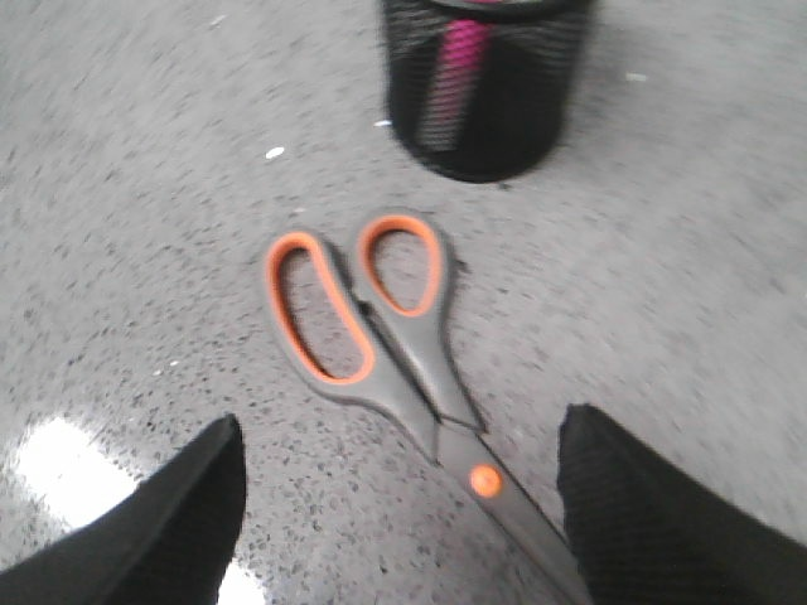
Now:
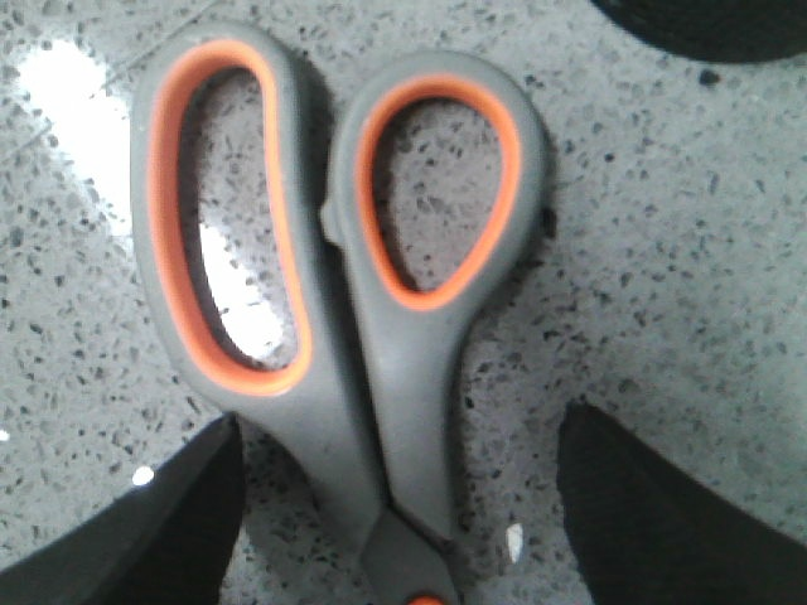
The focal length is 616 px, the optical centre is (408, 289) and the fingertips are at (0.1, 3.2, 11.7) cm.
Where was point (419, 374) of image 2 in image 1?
[428, 349]
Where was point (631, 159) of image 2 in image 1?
[485, 228]
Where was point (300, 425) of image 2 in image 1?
[379, 390]
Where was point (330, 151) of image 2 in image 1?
[349, 266]
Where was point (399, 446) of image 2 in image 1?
[434, 388]
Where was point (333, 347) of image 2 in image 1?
[382, 348]
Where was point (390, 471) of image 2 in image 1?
[433, 401]
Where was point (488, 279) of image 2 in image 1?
[441, 296]
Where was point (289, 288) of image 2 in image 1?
[351, 328]
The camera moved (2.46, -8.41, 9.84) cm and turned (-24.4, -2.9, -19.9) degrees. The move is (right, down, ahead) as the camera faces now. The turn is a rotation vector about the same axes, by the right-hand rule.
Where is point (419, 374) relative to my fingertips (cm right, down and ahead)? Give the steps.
In image 1: (428, 349)
Lens distortion: small
Corrected for the turn = (428, 349) rotated by (24.4, 2.9, 19.9) degrees = (485, 94)
Disparity in y = 94 - 374 = -280 px
Pixels from centre = 94 - 289 = -195 px
Depth = (focal length × move down - pixels from centre × move ahead) / disparity = (616 × (-8.41) - (-195) × 9.84) / (-280) = (-5180.56 - (-1918.8)) / (-280) = -3261.76 / (-280) = 11.6 cm
Right of the camera = (x - centre x) × depth / focal length = (419 - 408) × 11.6 / 616 = 0.2 cm
Down from the camera = (y - centre y) × depth / focal length = (374 - 289) × 11.6 / 616 = 1.6 cm
From the fingertips = (right, down, depth) - fingertips = (0.2, 1.6, 11.6) - (0.1, 3.2, 11.7) = (0.1, -1.6, -0.1) cm
Between the fingers? maybe
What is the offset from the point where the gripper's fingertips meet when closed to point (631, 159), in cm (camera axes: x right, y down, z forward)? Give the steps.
In image 1: (485, 228)
Lens distortion: small
Corrected for the turn = (485, 228) rotated by (24.4, 2.9, 19.9) degrees = (598, -20)
Disparity in y = -20 - 159 = -179 px
Pixels from centre = -20 - 289 = -309 px
Depth = (focal length × move down - pixels from centre × move ahead) / disparity = (616 × (-8.41) - (-309) × 9.84) / (-179) = (-5180.56 - (-3040.56)) / (-179) = -2140 / (-179) = 12.0 cm
Right of the camera = (x - centre x) × depth / focal length = (631 - 408) × 12.0 / 616 = 4.3 cm
Down from the camera = (y - centre y) × depth / focal length = (159 - 289) × 12.0 / 616 = -2.5 cm
From the fingertips = (right, down, depth) - fingertips = (4.3, -2.5, 12.0) - (0.1, 3.2, 11.7) = (4.2, -5.7, 0.3) cm
Between the fingers? no
